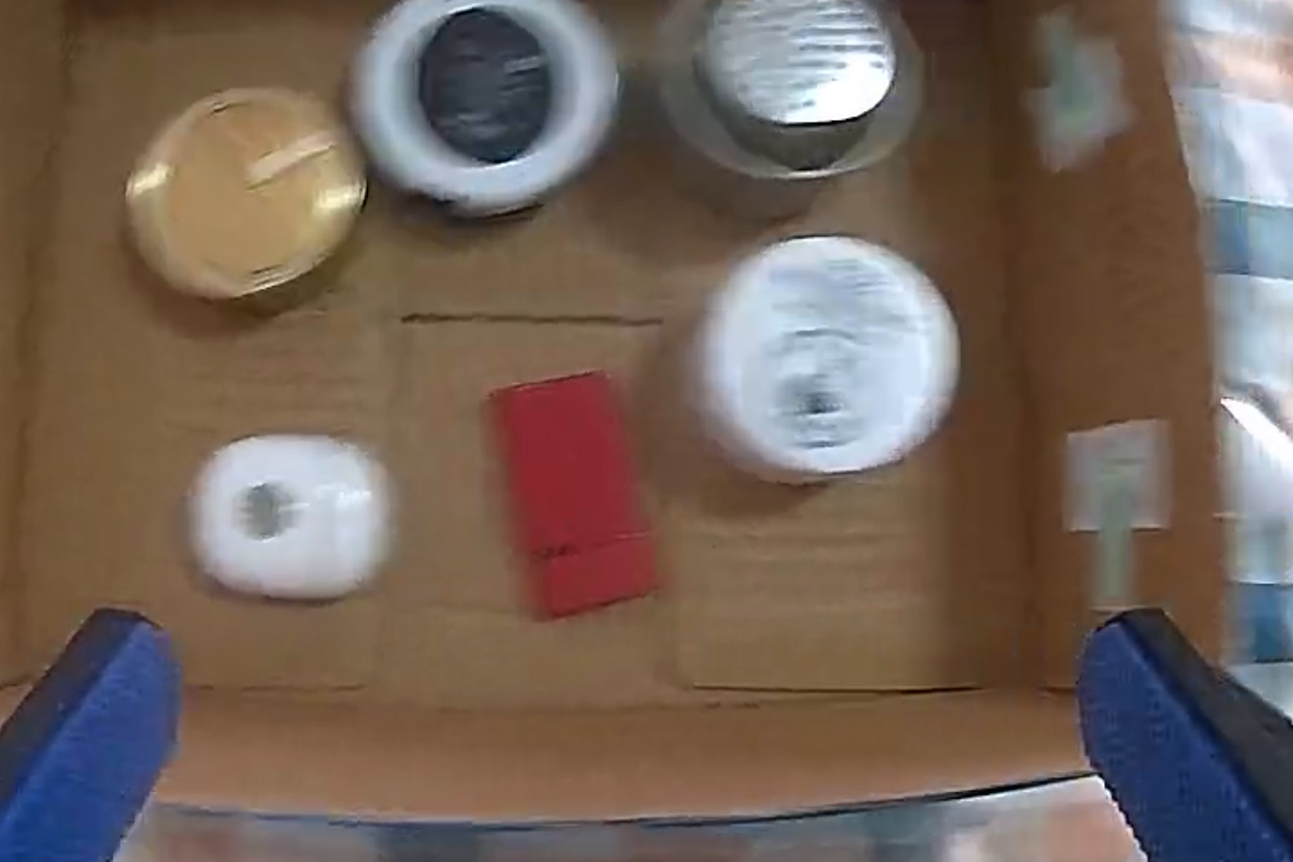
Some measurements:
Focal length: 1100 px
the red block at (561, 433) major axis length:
6.7 centimetres
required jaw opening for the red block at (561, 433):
3.7 centimetres
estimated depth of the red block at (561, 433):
32.1 centimetres
